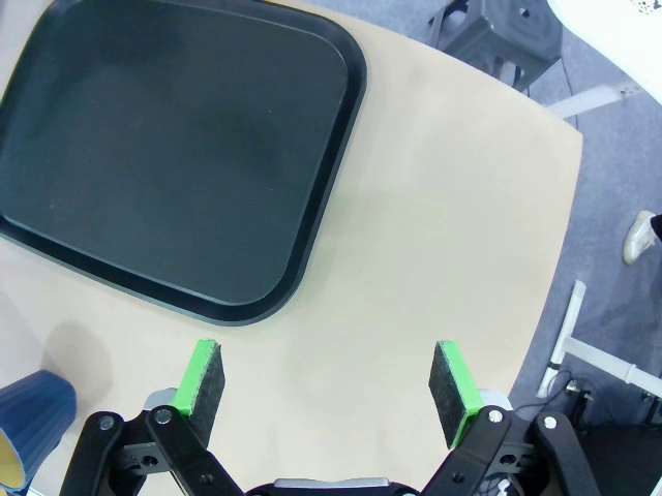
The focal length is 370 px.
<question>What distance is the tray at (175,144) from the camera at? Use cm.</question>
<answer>27.9 cm</answer>
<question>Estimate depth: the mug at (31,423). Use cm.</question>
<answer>20.5 cm</answer>
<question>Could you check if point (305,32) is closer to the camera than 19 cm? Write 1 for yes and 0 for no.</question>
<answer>0</answer>
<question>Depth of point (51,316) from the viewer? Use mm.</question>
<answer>281 mm</answer>
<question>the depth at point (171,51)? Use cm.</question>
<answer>26.9 cm</answer>
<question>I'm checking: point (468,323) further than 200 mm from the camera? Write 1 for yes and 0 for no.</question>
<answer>1</answer>
